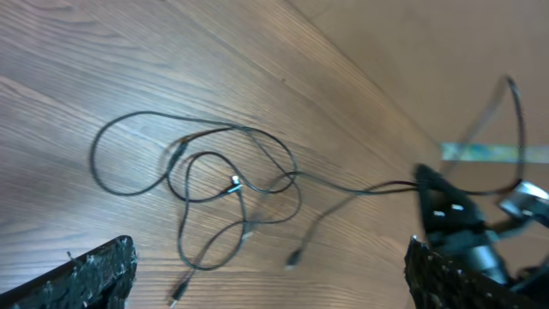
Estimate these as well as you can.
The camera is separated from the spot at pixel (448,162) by 100.8 centimeters.
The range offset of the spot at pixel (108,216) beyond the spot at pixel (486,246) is 9.9 centimeters.
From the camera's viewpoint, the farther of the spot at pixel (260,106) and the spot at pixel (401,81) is the spot at pixel (401,81).
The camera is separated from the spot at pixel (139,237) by 43.6 centimeters.
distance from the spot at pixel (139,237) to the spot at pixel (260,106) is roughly 31.5 centimeters
